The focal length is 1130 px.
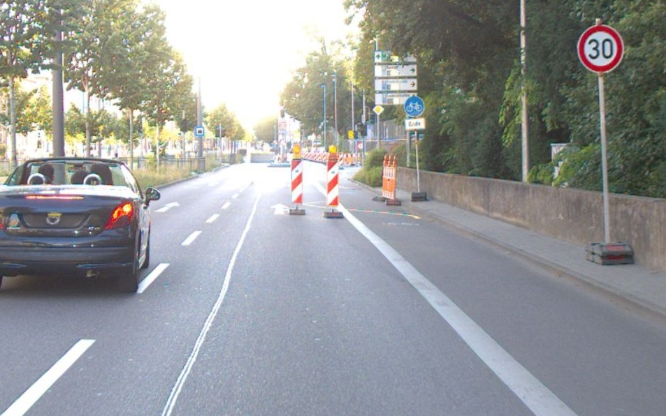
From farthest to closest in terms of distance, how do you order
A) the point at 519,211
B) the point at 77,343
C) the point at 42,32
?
the point at 42,32 > the point at 519,211 > the point at 77,343

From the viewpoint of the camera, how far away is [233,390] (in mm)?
7241

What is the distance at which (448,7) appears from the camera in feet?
94.0

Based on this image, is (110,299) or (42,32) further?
(42,32)

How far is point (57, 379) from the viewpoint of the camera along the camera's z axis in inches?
293

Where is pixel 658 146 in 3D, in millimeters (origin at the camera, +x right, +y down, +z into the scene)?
(4779, -857, 16726)

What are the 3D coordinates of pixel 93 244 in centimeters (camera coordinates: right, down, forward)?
(-232, 34, 1092)

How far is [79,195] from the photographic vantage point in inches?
438

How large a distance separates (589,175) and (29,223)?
33.6 feet

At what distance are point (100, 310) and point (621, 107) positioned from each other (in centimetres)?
958

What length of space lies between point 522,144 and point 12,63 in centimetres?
1232

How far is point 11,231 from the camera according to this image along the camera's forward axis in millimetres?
10881

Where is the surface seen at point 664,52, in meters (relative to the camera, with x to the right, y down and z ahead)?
(4.53, -2.03, 15.51)

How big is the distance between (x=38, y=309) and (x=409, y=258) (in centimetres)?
669

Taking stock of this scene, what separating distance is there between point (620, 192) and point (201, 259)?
262 inches

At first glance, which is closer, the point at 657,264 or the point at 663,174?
the point at 657,264

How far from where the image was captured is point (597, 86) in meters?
17.0

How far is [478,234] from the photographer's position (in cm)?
2033

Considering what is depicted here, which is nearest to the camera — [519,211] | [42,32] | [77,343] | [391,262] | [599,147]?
[77,343]

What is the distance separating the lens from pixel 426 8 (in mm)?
30335

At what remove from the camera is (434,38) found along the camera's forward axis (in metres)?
28.5

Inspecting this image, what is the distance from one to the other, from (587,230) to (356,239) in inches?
168
